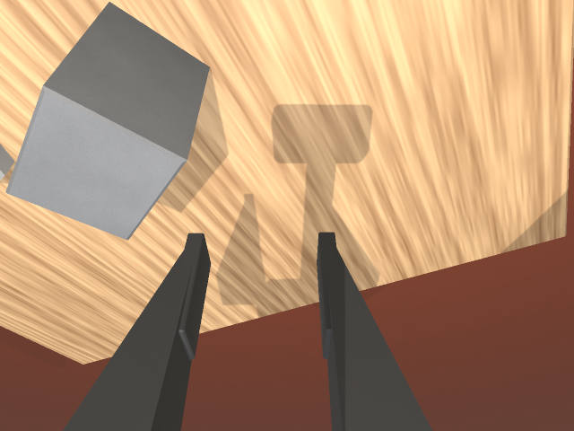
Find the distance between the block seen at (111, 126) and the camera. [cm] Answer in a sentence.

It's 14.1 cm away.

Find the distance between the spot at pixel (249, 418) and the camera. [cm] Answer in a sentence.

It's 255.7 cm away.

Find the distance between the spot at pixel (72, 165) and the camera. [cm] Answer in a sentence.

It's 15.3 cm away.

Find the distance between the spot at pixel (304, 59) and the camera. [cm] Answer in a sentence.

It's 20.5 cm away.

